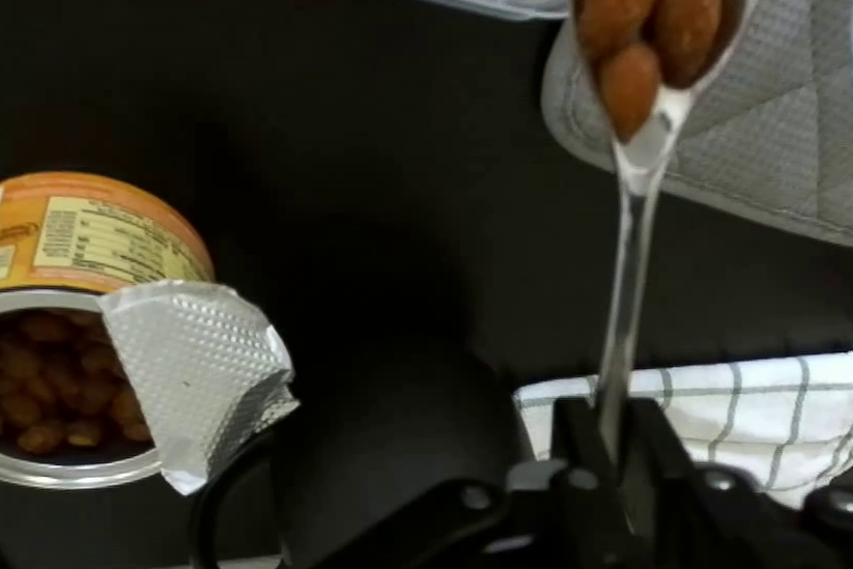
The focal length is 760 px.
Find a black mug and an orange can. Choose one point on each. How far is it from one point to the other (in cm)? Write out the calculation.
Black mug: at (402, 426), depth: about 26.4 cm
Orange can: at (61, 236), depth: about 21.5 cm
Offset across the image: about 10.9 cm
Depth offset = 26.4 - 21.5 = 4.9 cm
Straight-line distance = sqrt(offset across the image^2 + depth offset^2) = sqrt(10.9^2 + 4.9^2) = 12.0 cm
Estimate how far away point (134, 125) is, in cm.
23.4
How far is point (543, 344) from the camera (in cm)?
34.8
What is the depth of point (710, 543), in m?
0.115
